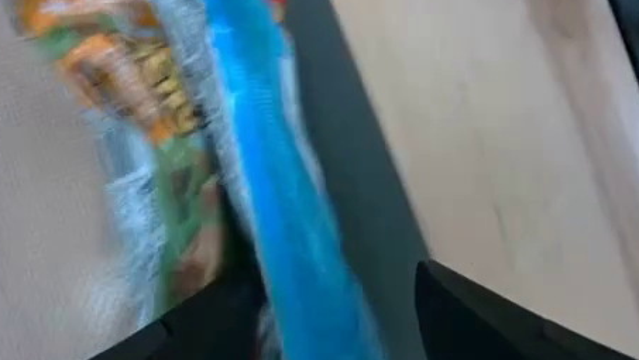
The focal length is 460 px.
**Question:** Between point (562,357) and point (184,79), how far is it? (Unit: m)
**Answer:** roughly 0.097 meters

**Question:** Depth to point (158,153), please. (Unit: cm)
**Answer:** Approximately 11.0 centimeters.

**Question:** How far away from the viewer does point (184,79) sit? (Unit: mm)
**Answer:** Somewhere near 112 millimeters.

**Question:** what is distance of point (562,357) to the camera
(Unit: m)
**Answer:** That's 0.062 meters.

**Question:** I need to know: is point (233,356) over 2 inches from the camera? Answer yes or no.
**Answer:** Yes.

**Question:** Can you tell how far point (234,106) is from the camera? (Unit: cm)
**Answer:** Around 10.7 centimeters.

